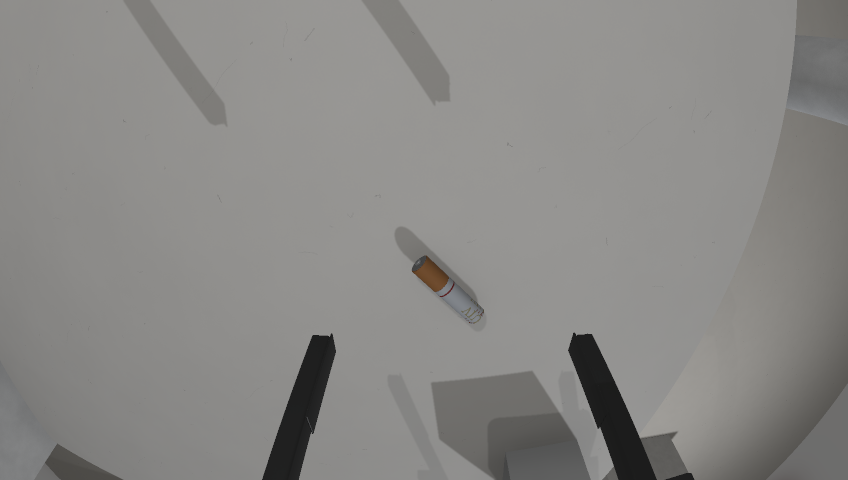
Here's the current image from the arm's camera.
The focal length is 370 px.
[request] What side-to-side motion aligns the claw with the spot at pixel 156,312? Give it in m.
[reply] Left 0.191 m.
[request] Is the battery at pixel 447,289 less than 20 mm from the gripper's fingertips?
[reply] No.
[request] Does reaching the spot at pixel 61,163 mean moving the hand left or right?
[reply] Left.
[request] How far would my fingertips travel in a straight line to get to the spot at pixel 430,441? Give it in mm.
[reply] Roughly 154 mm.
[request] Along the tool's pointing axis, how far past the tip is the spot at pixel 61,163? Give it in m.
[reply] Roughly 0.050 m.
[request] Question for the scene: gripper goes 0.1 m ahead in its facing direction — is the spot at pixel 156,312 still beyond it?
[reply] No.
